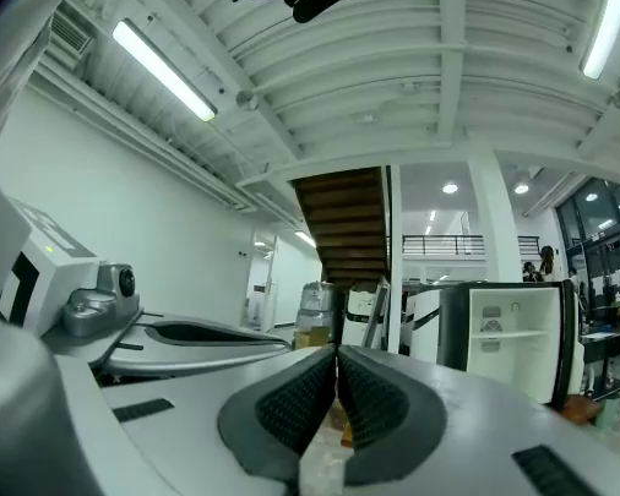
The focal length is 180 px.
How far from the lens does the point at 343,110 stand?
1.982 m

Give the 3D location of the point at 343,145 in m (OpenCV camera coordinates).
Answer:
(0.455, -1.473, 2.421)

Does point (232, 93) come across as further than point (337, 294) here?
No

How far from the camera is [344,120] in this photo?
2.123m

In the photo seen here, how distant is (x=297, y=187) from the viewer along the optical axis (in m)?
3.309

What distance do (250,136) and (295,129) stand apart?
2.413ft

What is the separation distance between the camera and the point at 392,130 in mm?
2085

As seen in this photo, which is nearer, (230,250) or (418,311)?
(418,311)

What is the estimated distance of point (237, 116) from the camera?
2231 mm

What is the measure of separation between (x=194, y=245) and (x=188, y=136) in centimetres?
199.6

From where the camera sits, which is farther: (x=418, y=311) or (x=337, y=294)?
(x=337, y=294)

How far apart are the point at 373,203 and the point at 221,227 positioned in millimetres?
3186

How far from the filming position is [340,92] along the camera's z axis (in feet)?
5.670

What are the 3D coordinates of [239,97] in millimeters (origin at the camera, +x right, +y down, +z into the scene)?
(-739, -1509, 1538)

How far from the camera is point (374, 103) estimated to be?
5.863 ft

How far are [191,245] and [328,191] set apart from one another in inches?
111.75

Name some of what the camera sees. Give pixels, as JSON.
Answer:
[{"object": "fridge", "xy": [511, 331]}]

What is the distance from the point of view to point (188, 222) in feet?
10.885
